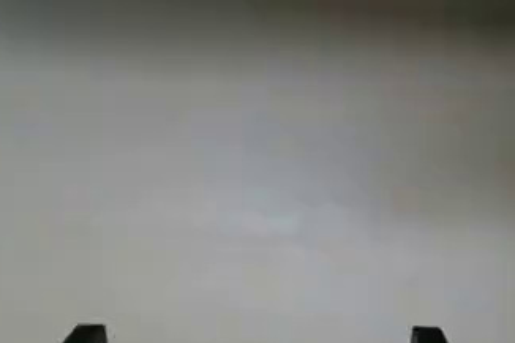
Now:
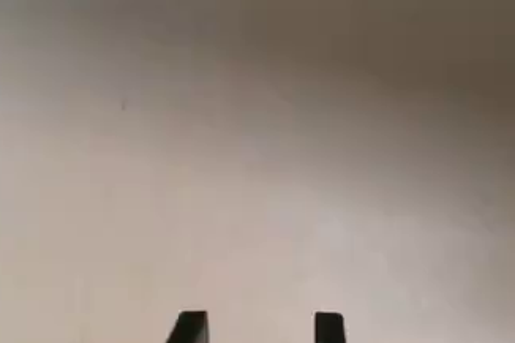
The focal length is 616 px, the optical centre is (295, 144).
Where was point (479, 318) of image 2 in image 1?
[366, 129]
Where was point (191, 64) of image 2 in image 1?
out of view
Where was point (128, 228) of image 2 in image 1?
out of view
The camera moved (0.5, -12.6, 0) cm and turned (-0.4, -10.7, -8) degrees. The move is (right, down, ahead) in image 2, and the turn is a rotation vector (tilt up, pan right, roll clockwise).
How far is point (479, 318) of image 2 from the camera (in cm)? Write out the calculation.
Match in image 1: (366, 129)
Lens distortion: small
Corrected for the turn = (366, 129) rotated by (0.4, 10.7, 8) degrees = (488, 143)
Disparity in y = 143 - 318 = -175 px
Pixels from centre = 143 - 144 = -1 px
Depth = (focal length · move down - pixels from centre · move ahead) / disparity = (616 · (-12.6) - (-1) · 0) / (-175) = (-7761.6 - 0) / (-175) = -7761.6 / (-175) = 44.4 cm
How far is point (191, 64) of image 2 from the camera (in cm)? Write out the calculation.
Match in image 1: out of view, so can't triangulate
Depth ≈ 39.9 cm
